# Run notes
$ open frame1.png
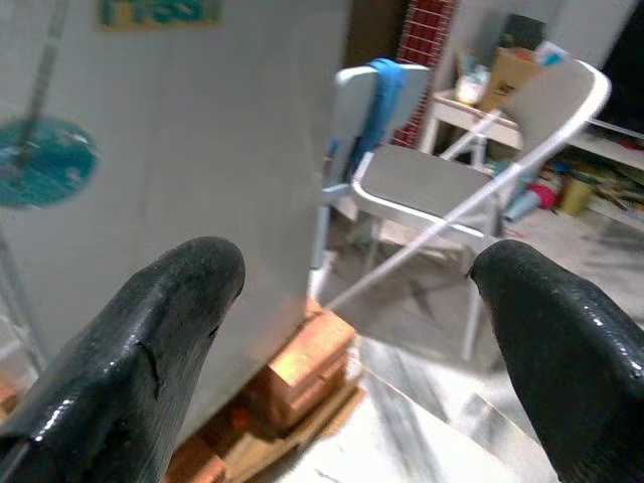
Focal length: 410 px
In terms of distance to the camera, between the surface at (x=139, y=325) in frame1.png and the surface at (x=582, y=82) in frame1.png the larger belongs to the surface at (x=582, y=82) in frame1.png.
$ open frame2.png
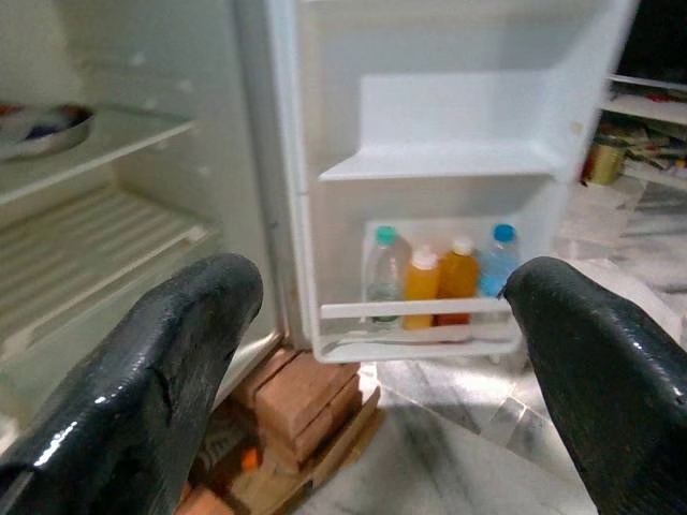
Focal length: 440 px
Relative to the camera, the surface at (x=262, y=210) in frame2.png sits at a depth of sixty-three centimetres.
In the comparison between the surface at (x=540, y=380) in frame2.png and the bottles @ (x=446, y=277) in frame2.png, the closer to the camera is the surface at (x=540, y=380) in frame2.png.
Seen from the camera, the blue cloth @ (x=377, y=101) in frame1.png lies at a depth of one hundred six centimetres.
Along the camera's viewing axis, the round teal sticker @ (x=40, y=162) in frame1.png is thirty centimetres out.
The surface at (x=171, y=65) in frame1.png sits thirty-five centimetres from the camera.
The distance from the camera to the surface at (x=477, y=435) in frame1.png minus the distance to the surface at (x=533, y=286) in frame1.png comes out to eighty-three centimetres.
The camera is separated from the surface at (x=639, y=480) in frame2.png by six centimetres.
